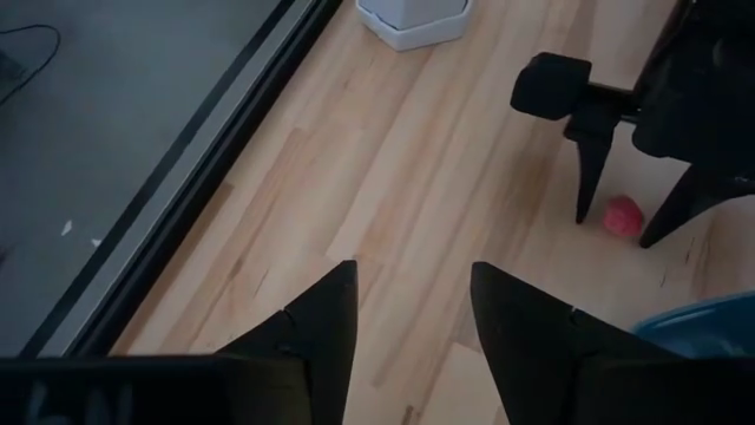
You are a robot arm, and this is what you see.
The left/right gap between the gripper fingers and the ball measures 0.159 m right.
The forward offset of the ball from the gripper's fingertips along the gripper's pointing direction is 0.152 m.
